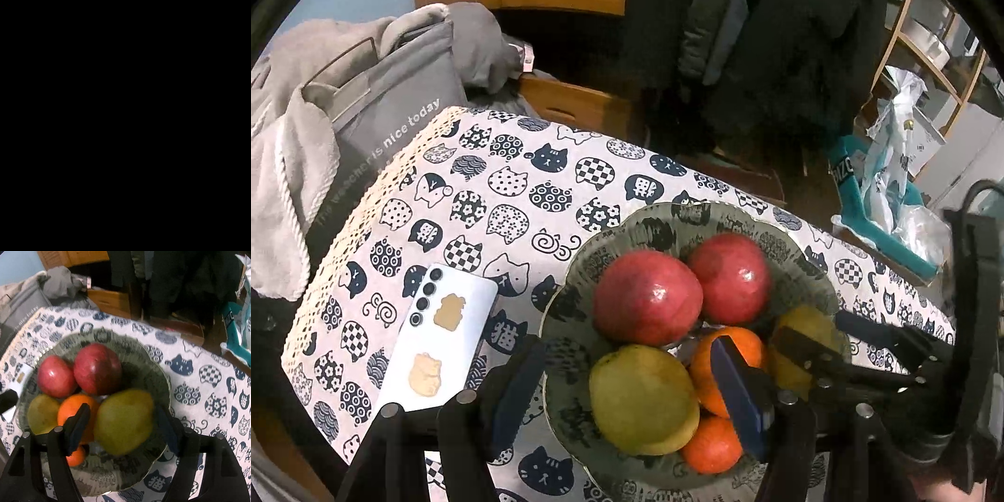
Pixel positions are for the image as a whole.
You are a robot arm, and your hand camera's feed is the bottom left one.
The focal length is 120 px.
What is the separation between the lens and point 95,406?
0.139 meters

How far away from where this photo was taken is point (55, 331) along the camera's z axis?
10.00 inches

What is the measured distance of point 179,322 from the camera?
20.81 inches

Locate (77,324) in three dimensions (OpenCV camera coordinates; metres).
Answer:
(-0.111, -0.122, 0.244)

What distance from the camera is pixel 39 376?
0.143 metres

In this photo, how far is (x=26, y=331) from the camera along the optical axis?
0.900ft

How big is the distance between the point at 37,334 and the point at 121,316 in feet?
1.777

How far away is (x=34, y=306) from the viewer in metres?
0.294

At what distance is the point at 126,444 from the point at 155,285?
1.329 ft

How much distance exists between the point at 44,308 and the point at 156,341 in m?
0.403

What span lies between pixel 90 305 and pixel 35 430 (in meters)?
0.768

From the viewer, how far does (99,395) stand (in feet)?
0.502

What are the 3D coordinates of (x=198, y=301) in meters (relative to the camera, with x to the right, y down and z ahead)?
(0.281, -0.286, 0.322)

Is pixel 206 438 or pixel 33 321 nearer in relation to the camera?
pixel 206 438

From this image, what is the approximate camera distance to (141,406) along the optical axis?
0.119m

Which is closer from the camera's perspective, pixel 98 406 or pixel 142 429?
pixel 142 429

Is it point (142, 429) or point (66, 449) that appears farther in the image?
point (142, 429)
